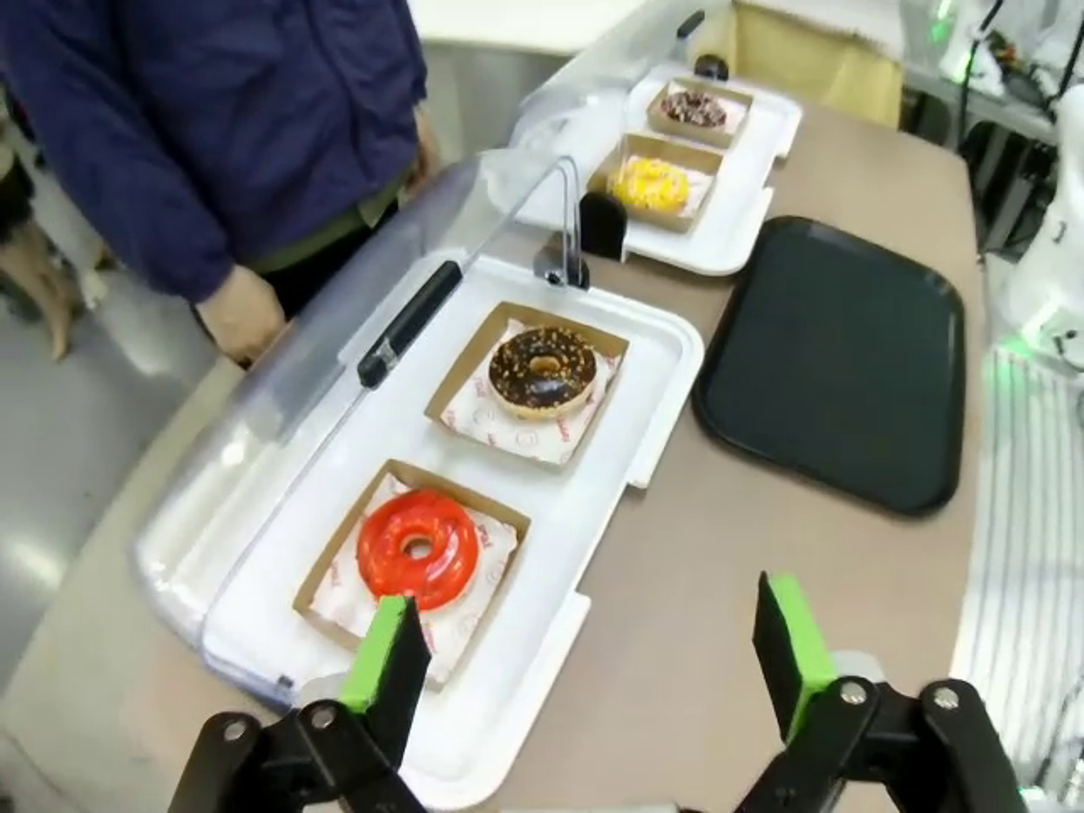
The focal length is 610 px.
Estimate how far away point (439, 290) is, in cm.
34.5
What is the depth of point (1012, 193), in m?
1.484
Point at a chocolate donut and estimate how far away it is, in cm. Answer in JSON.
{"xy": [544, 371], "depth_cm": 53.1}
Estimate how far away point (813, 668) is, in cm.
9.8
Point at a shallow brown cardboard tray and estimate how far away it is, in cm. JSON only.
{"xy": [403, 473], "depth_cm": 48.1}
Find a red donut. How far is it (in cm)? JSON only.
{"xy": [427, 517], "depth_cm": 44.6}
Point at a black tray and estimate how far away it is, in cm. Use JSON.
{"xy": [834, 376], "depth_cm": 54.9}
